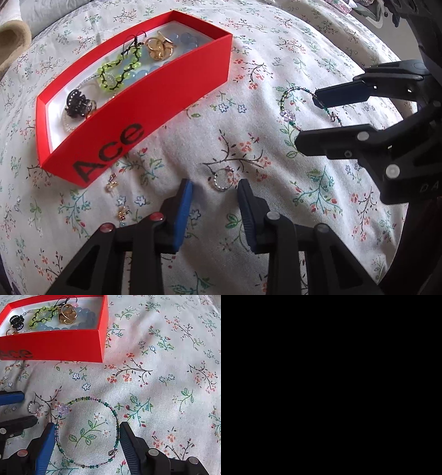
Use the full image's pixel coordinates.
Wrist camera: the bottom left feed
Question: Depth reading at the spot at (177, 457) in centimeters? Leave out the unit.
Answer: 13.6

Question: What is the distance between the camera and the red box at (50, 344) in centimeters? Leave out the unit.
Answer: 15.2

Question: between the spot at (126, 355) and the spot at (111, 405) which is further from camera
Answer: spot at (126, 355)

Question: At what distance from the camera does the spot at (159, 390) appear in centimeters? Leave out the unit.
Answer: 16.8

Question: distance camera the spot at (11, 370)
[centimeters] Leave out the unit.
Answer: 18.4

